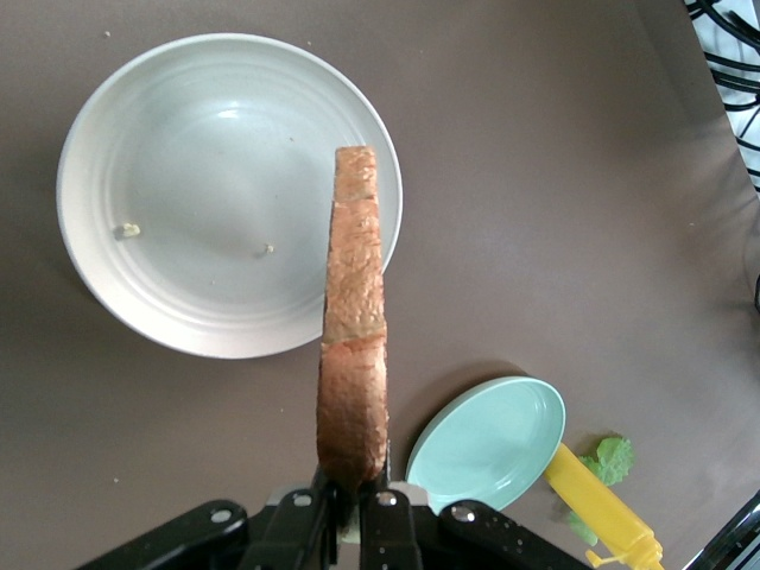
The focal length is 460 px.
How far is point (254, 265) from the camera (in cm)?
31.6
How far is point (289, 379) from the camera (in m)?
0.374
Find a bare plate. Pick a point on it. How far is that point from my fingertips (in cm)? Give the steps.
Where the fingertips would meet: at (355, 463), depth: about 16.4 cm
Bare plate: at (178, 202), depth: about 27.9 cm
Forward = object depth - fingertip depth = 27.9 - 16.4 = 11.5 cm
Right of the fingertips: about -11.5 cm
Down from the fingertips: about -11.5 cm
Total distance = sqrt(forward^2 + right^2 + down^2) = sqrt(11.5^2 + (-11.5)^2 + (-11.5)^2) = 19.9 cm
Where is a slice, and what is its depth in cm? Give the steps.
Position in the image: (354, 322)
Edges: (324, 319), (385, 319)
Apparent size = 385 - 324 = 61 px
Actual size: about 1.7 cm
Distance = focal length * actual size / apparent size = 460 * 1.7 / 61 = 12.8 cm
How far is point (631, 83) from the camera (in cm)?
38.7
